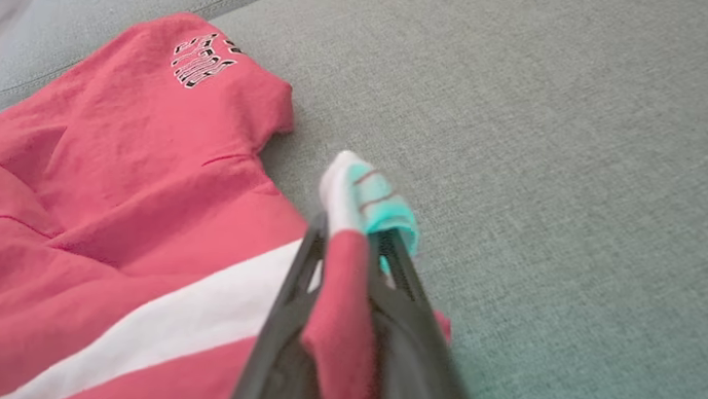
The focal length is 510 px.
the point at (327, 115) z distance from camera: 238 mm
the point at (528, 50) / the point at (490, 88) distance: 33 mm
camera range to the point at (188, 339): 111 mm
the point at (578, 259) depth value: 160 mm
